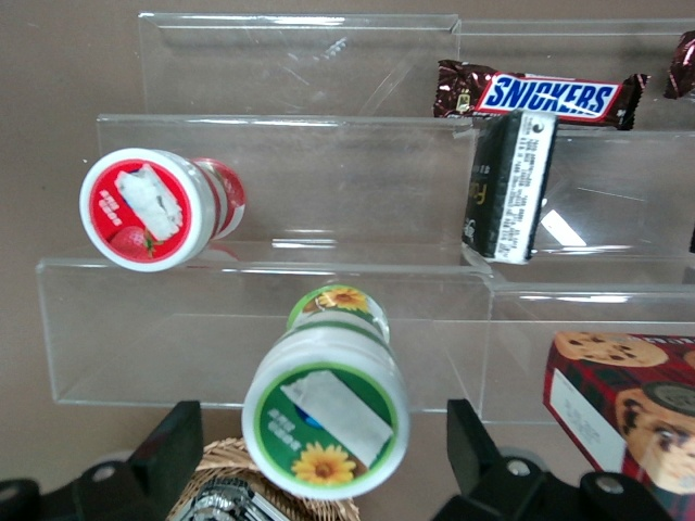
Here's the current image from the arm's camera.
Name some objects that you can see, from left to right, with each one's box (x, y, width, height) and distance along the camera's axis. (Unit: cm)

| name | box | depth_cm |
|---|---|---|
| clear acrylic display stand | [38, 14, 657, 410] | 34.4 |
| red white plastic jar | [79, 148, 166, 123] | 18.4 |
| brown wicker basket | [167, 439, 192, 82] | 34.5 |
| green white plastic jar | [242, 285, 167, 215] | 13.2 |
| Snickers candy bar | [433, 60, 216, 70] | 29.4 |
| red cookie box | [543, 331, 152, 190] | 15.2 |

